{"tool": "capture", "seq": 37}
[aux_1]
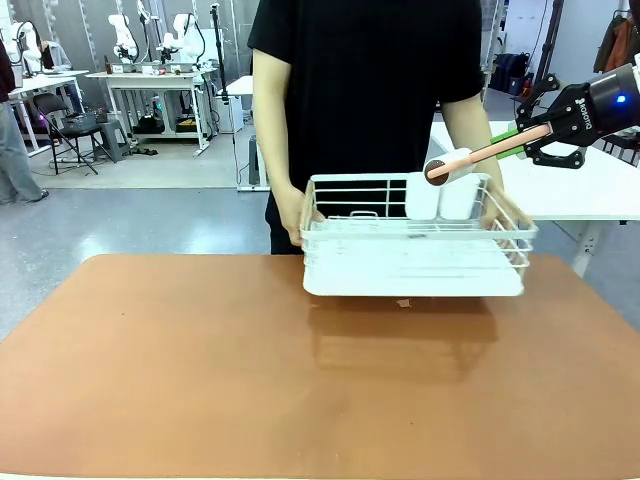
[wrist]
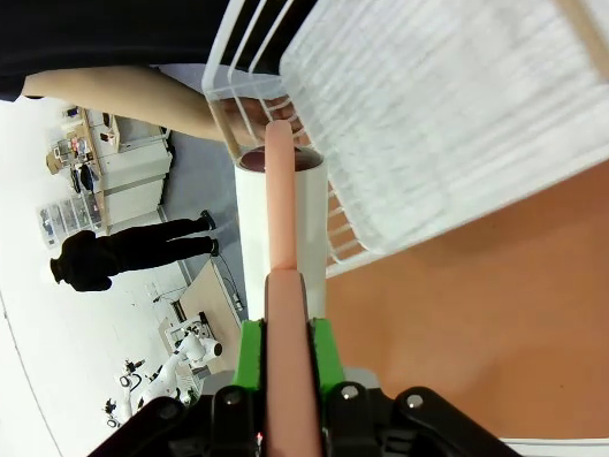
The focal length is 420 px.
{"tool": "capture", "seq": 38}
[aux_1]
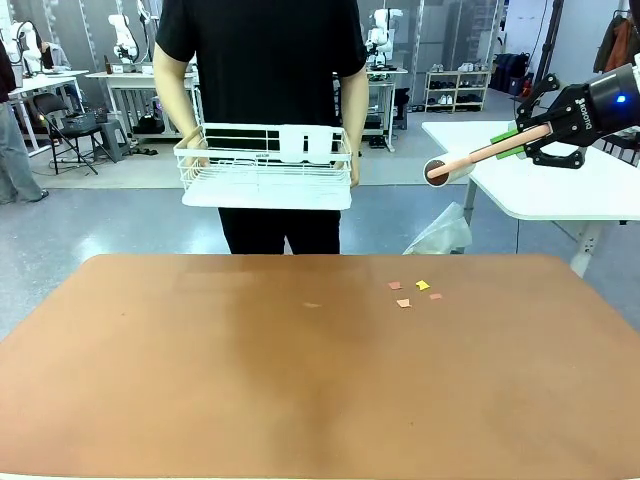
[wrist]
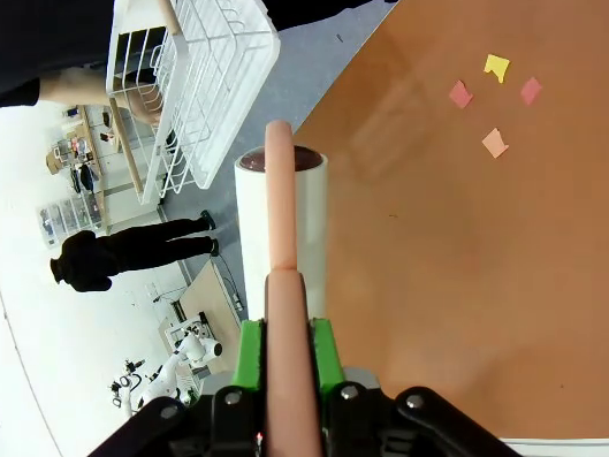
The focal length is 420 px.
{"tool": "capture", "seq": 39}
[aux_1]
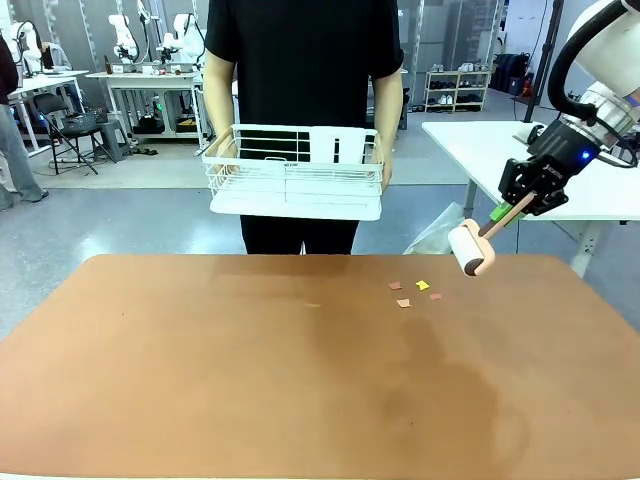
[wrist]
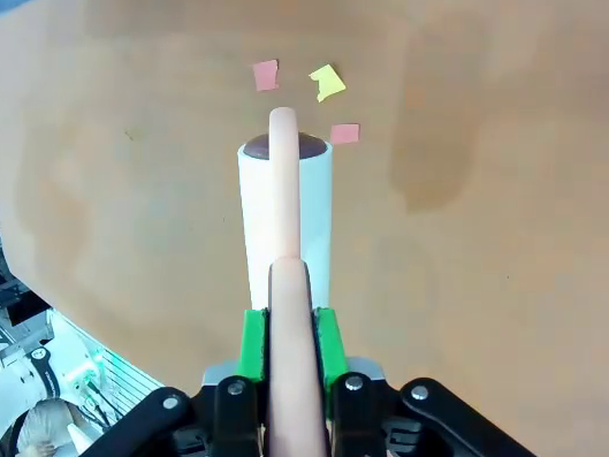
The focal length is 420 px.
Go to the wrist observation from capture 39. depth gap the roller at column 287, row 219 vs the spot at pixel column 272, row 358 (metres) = 0.05
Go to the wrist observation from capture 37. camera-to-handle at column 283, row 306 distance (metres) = 0.15
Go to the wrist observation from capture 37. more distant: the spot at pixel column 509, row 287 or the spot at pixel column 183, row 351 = spot at pixel column 183, row 351
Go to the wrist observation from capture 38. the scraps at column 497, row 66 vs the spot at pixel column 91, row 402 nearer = scraps at column 497, row 66
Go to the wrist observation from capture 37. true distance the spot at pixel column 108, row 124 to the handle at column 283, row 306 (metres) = 4.67
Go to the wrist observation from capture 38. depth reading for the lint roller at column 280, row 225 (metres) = 0.18
